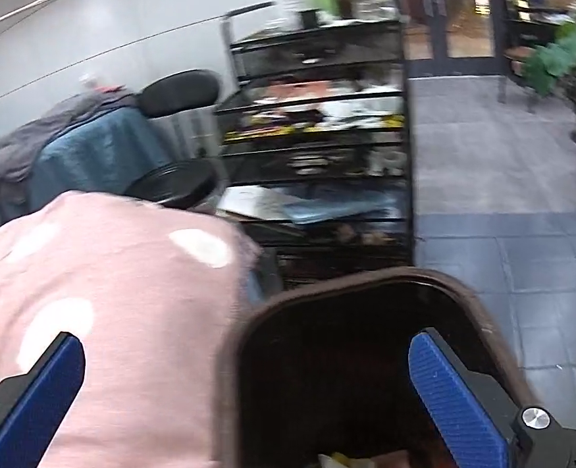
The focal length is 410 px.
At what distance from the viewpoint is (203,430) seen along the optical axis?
246 millimetres

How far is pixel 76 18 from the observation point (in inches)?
50.43

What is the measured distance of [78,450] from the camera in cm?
17.9

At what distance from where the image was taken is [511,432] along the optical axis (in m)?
0.07

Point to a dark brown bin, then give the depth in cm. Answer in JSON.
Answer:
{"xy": [233, 390], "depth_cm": 27.5}

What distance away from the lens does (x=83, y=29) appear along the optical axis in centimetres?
130.6

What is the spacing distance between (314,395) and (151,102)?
3.883ft

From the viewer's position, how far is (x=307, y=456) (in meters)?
0.47

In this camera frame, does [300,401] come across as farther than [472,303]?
Yes

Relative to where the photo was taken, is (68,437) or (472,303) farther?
(472,303)

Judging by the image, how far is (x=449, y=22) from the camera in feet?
11.49

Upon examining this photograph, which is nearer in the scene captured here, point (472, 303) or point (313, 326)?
point (472, 303)

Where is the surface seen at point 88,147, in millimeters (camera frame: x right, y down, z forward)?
(-570, -248, 1046)

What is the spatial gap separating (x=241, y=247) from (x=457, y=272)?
105.1 centimetres

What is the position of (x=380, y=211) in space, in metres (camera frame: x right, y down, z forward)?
(0.178, -0.042, 0.769)

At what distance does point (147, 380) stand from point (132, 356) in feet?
0.07

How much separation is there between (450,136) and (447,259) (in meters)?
1.42

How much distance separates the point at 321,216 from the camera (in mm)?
745
